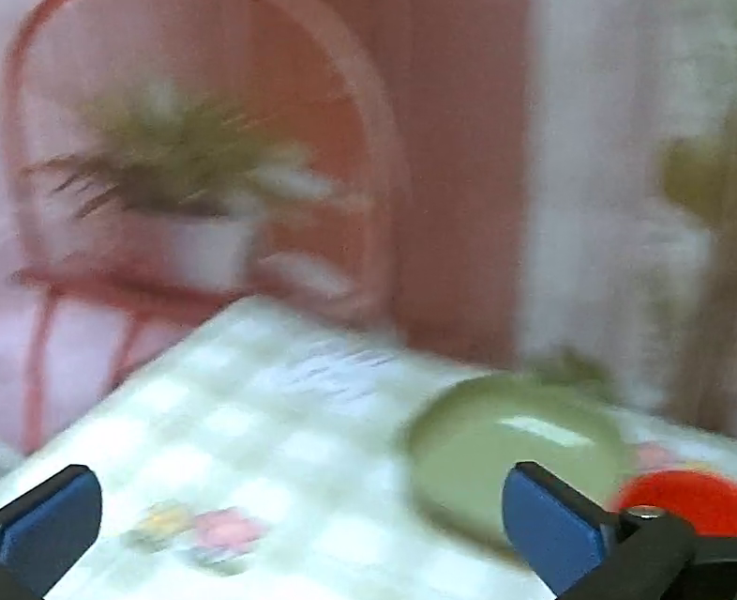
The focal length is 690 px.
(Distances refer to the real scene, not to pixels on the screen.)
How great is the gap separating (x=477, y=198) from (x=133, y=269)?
38.1 centimetres

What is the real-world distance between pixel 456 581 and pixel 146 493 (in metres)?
0.206

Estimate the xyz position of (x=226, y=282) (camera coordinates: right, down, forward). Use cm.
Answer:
(-14.2, -1.8, 69.3)

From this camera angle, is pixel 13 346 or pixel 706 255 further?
pixel 13 346

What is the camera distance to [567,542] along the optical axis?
0.359ft

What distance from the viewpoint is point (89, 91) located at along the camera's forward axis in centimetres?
60.8

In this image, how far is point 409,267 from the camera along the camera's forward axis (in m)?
0.614

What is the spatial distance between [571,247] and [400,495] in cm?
23.9

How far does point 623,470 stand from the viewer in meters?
0.433

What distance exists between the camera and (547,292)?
57.2 centimetres

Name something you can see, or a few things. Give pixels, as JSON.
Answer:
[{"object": "green leaf-shaped plate", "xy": [511, 450]}, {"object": "red bowl", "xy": [691, 500]}]

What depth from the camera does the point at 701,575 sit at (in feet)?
0.261

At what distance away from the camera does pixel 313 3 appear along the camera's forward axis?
0.502 metres

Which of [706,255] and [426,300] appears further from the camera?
[426,300]

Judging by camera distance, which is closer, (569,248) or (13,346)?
(569,248)

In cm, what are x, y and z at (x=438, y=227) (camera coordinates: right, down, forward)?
(5.8, -6.0, 58.2)

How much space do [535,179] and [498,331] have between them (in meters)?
0.149

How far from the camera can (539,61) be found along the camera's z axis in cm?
47.2
